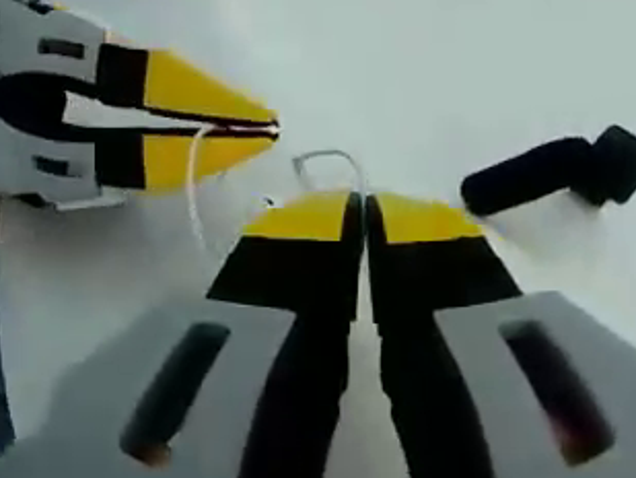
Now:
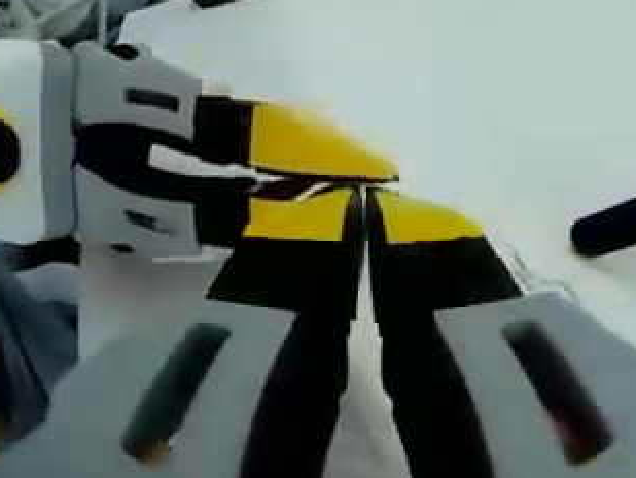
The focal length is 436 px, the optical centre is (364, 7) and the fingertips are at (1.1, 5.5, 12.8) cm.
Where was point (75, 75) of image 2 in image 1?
out of view
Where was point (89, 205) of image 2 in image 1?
[1, 152]
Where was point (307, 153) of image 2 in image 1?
[193, 95]
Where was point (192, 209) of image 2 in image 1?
[92, 148]
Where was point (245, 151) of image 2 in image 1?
[140, 92]
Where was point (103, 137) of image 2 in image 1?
[18, 86]
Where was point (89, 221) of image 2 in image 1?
[0, 170]
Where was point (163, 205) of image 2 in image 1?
[67, 147]
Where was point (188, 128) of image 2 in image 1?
[91, 73]
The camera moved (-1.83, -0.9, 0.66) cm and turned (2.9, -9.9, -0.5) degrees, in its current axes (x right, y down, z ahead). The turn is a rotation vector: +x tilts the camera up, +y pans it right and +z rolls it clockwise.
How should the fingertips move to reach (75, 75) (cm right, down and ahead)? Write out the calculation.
In image 1: out of view, so can't triangulate
Depth by eye ≈ 14.6 cm
Right of the camera ≈ -11.6 cm
Down from the camera ≈ 2.7 cm
Offset = (right, down, depth) − fingertips = (-11.6, 2.7, 14.6) − (1.1, 5.5, 12.8) = (-12.7, -2.8, 1.8) cm
Between the fingers? no
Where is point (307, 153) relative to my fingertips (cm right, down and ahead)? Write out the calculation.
In image 1: (193, 95)
Lens distortion: too large to triangulate
Depth by eye ≈ 15.1 cm
Right of the camera ≈ -2.1 cm
Down from the camera ≈ 5.3 cm
Offset = (right, down, depth) − fingertips = (-2.1, 5.3, 15.1) − (1.1, 5.5, 12.8) = (-3.2, -0.2, 2.3) cm
Between the fingers? no
